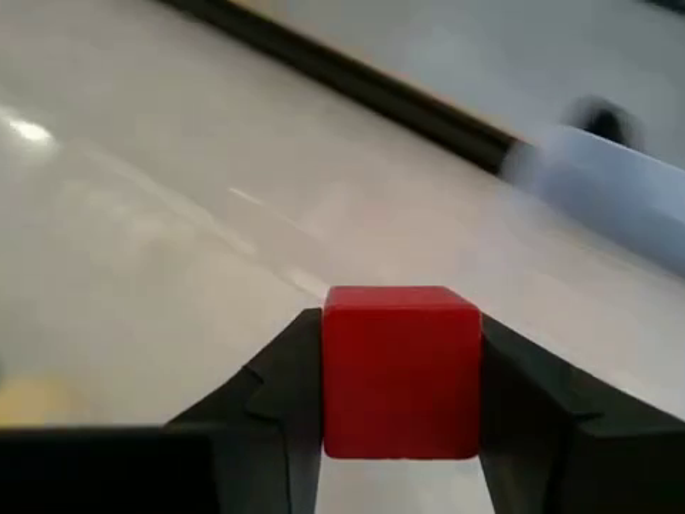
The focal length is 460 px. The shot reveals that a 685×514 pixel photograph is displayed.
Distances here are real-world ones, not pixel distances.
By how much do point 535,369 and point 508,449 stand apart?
1.3 cm

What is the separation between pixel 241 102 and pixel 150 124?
0.224 ft

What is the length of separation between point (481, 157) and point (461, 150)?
14 millimetres

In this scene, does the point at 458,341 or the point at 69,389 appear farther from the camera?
the point at 69,389

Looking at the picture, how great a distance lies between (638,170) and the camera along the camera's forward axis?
0.249 m

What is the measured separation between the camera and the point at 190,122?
0.332 meters

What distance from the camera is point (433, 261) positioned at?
28.4 centimetres

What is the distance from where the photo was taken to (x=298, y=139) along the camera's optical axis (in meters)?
0.320

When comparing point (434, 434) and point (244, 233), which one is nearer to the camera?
point (434, 434)

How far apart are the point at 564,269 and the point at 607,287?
2.6 centimetres

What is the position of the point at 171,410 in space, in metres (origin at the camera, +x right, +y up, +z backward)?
(-0.099, -0.089, -0.267)

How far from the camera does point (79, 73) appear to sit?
0.356 metres

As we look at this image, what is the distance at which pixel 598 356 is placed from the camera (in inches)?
10.14

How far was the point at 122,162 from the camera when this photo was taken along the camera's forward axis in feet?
1.069

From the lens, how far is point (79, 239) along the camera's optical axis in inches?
12.14

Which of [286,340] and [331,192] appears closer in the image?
[286,340]

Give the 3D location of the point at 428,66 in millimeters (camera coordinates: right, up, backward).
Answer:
(63, 138, -336)

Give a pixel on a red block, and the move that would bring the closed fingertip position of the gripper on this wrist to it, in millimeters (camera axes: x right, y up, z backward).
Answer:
(398,373), offset (0, -2, 25)
